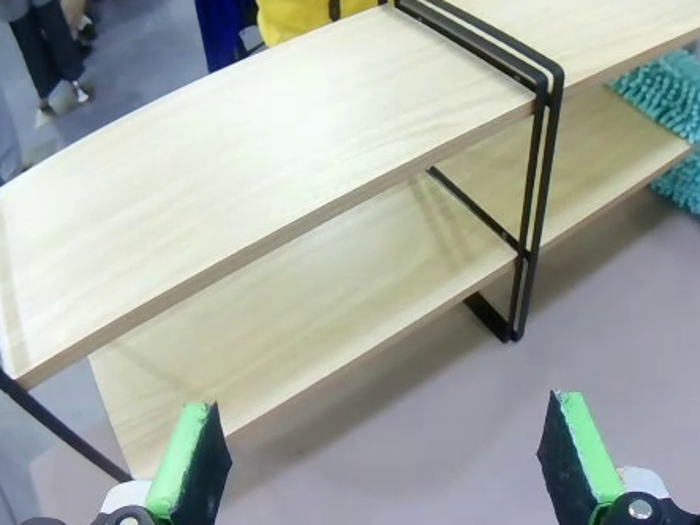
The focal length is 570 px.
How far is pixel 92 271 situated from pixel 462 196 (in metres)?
0.377

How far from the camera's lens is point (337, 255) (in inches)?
21.92

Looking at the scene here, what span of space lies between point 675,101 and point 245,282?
1.747 ft

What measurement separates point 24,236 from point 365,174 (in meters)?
0.248

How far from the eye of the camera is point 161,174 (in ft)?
1.259

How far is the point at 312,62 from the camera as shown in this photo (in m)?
0.448

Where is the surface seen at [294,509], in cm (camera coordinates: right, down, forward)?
(-5.9, 25.8, 56.0)

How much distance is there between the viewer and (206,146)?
0.397 meters

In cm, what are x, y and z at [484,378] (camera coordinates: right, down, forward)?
(15.1, 13.1, 62.5)

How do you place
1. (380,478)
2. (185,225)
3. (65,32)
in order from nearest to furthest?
(185,225) < (380,478) < (65,32)

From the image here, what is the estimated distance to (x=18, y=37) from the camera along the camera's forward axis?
2386 millimetres

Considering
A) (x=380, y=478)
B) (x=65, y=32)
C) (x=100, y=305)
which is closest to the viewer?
(x=100, y=305)

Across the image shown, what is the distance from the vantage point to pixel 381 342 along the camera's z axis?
491mm

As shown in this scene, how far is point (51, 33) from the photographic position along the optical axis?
2.454m

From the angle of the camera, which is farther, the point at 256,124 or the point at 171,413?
the point at 171,413

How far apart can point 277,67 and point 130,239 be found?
7.66 inches

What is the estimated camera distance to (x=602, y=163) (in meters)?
0.582

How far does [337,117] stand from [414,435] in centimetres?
35.8

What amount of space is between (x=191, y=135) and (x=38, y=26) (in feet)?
8.826

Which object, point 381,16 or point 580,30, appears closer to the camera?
point 580,30

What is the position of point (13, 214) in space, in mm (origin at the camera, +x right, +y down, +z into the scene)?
(-257, -36, 386)

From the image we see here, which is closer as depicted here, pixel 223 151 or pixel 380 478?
pixel 223 151

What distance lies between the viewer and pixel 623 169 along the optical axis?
57.1cm
